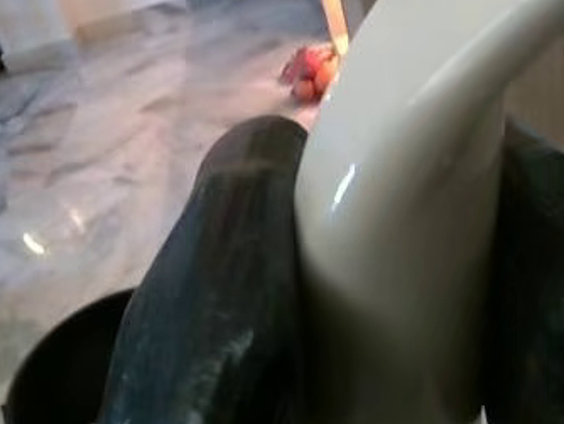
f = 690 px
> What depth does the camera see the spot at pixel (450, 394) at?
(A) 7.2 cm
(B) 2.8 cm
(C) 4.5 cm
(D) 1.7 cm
A
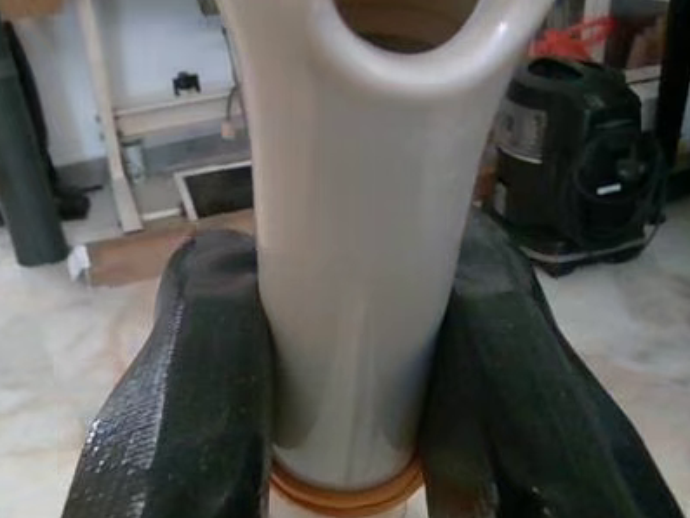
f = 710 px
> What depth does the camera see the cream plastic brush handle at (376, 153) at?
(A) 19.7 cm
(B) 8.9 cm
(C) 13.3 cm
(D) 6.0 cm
D
